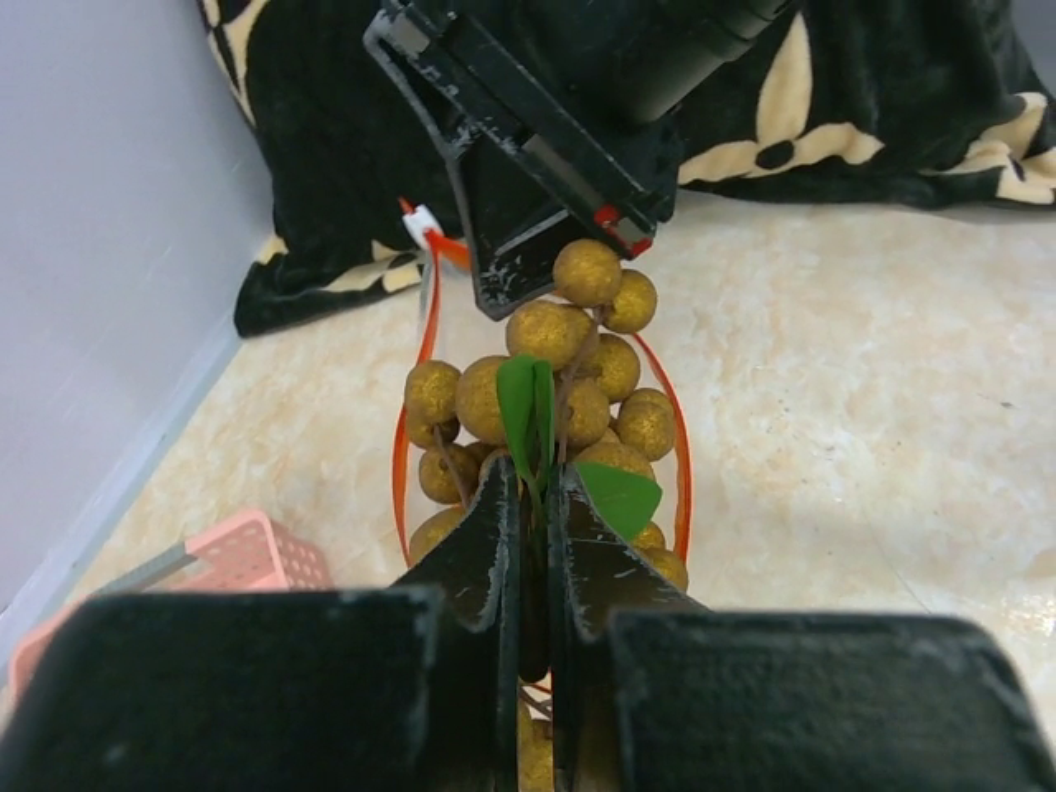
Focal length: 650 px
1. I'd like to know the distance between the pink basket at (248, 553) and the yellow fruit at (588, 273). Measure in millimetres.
395 mm.
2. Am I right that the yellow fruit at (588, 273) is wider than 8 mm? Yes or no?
Yes.
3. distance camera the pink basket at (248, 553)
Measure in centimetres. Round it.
48 cm.
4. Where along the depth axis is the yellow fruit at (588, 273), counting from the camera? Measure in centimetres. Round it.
19 cm.
